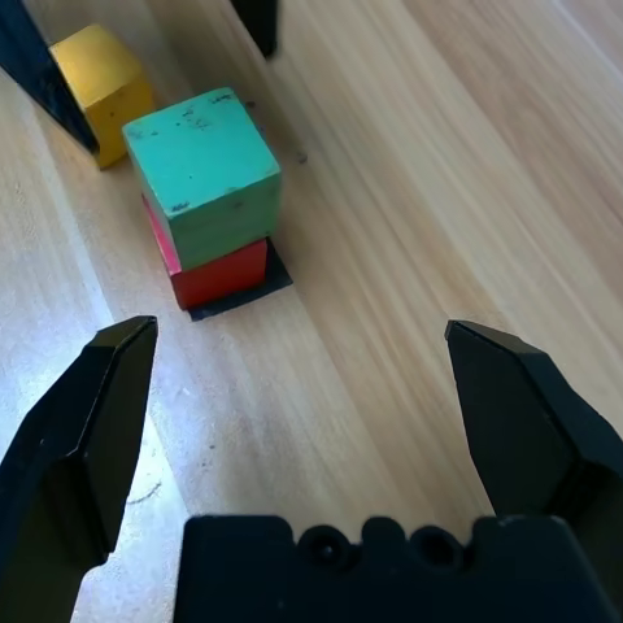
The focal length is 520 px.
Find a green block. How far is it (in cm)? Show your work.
Position in the image: (209, 171)
Opposite edges: (177, 104), (241, 246)
Size in the image = √((241 − 177)² + (246 − 104)²) = 156 px
True size ≈ 5.2 cm
Distance = focal length × true size ÷ size in the image = 520 × 5.2 ÷ 156 = 17.3 cm
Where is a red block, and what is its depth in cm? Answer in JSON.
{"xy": [238, 271], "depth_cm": 21.1}
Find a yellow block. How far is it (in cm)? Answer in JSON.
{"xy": [105, 78], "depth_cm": 22.5}
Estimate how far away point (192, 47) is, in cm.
28.3
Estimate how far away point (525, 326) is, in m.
0.231
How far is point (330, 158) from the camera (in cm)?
26.0
